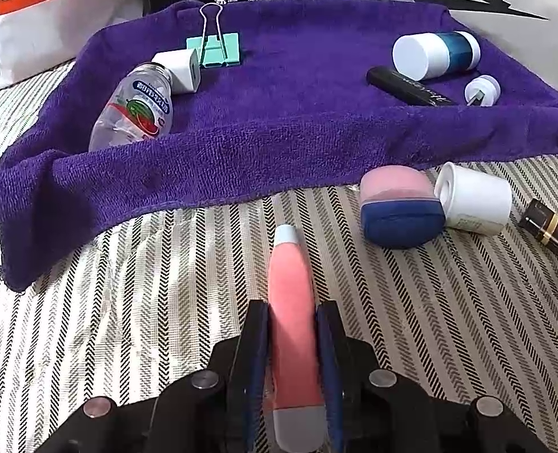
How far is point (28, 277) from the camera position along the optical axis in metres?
0.128

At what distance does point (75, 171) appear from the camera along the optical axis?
5.21 inches

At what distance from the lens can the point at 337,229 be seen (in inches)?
6.04

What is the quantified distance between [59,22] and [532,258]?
1.351 feet

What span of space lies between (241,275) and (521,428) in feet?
0.370

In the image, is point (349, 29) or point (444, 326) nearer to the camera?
point (444, 326)

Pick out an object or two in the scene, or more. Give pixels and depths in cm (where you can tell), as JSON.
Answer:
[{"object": "white-and-blue cylinder", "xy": [434, 53], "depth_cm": 20.9}, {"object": "black stick", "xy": [409, 88], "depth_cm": 20.6}, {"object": "purple towel", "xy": [297, 125], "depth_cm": 14.1}, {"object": "clear bottle", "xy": [135, 110]}, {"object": "teal binder clip", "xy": [215, 48], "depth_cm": 24.1}, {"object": "small white plug", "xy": [483, 92], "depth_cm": 19.8}]

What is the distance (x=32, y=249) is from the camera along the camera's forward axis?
0.126 metres

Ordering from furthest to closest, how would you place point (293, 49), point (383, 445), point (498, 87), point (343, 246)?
point (293, 49), point (498, 87), point (343, 246), point (383, 445)

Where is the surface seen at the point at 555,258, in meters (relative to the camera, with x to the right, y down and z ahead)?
(0.140, 0.017, 0.138)

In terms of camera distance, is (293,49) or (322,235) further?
(293,49)

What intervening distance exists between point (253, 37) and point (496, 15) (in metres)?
0.241

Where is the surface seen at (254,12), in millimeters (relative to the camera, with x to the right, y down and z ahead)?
(-23, -191, 271)

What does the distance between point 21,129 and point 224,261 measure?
223mm

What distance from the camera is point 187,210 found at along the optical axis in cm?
16.2

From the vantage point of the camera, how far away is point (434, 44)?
0.209m

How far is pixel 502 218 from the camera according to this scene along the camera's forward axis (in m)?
0.131

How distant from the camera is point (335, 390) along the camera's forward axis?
0.256ft
